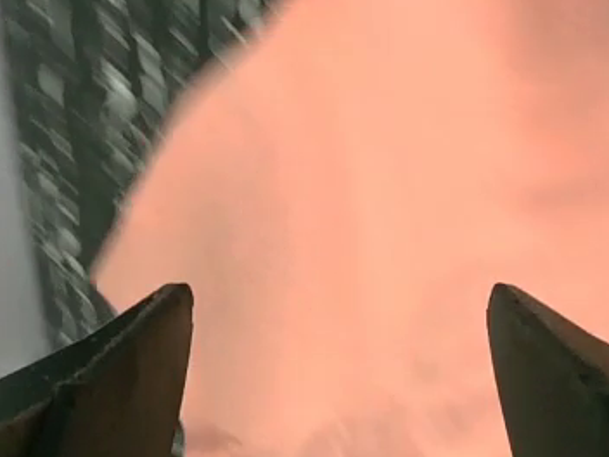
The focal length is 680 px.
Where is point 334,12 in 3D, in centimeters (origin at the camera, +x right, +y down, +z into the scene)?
(1.7, -12.1, 37.7)

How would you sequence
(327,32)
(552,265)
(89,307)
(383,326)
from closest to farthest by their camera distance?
(552,265) → (327,32) → (383,326) → (89,307)

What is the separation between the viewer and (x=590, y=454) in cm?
8.8

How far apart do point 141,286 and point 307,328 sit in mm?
206

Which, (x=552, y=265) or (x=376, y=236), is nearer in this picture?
(x=552, y=265)

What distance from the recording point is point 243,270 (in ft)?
1.646

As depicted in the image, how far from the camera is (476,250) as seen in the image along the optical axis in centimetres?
35.5

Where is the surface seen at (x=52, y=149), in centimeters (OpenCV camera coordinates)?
(-24.2, -7.6, 66.6)

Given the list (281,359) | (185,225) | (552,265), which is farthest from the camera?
(185,225)

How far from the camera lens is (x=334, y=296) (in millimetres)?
440

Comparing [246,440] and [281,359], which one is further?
[246,440]

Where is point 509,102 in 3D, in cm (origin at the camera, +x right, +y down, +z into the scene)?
(9.8, -6.0, 31.8)

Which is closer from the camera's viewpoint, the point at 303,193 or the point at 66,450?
the point at 66,450

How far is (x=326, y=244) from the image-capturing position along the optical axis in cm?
43.4

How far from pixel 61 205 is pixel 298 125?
0.356m

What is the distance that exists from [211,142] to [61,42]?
21.4 cm

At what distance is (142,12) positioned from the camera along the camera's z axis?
511 mm

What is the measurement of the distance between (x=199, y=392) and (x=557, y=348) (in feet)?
1.674

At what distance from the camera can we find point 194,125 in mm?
498

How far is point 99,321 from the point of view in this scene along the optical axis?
689 mm

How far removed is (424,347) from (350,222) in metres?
0.086

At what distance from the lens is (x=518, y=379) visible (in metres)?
0.125

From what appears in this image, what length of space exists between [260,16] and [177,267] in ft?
0.747
